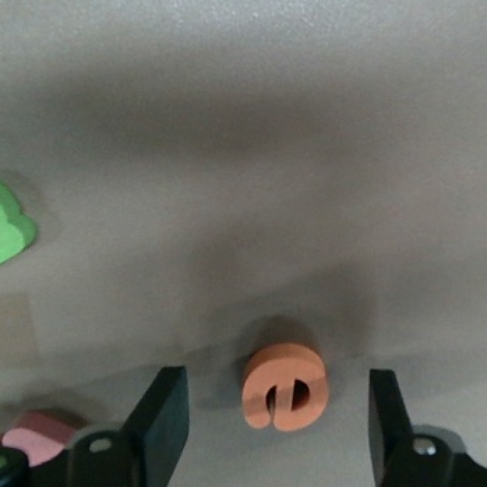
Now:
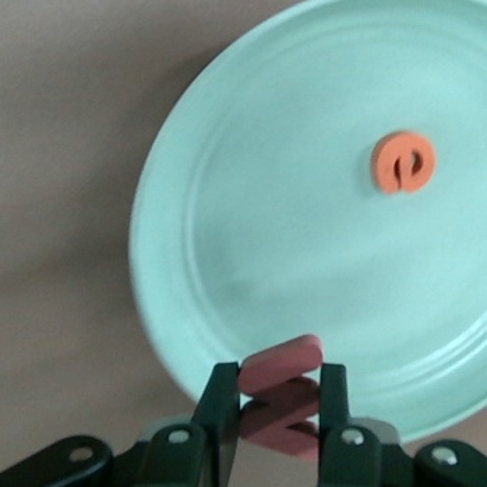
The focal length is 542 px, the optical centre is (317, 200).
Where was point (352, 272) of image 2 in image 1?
out of view
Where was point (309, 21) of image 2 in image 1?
out of view
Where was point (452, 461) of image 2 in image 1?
on the gripper
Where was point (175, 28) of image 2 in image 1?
out of view
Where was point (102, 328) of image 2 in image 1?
out of view
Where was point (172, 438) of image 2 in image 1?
on the gripper
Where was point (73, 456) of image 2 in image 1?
on the gripper
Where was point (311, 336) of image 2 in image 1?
moved
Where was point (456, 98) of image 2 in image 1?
out of view
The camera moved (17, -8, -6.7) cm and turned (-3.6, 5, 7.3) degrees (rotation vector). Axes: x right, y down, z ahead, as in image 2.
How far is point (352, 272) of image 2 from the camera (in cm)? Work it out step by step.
Same point in image 1: out of view, so can't triangulate
Depth ≈ 23.8 cm
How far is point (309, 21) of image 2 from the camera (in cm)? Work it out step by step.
Same point in image 1: out of view, so can't triangulate
Depth ≈ 18.6 cm
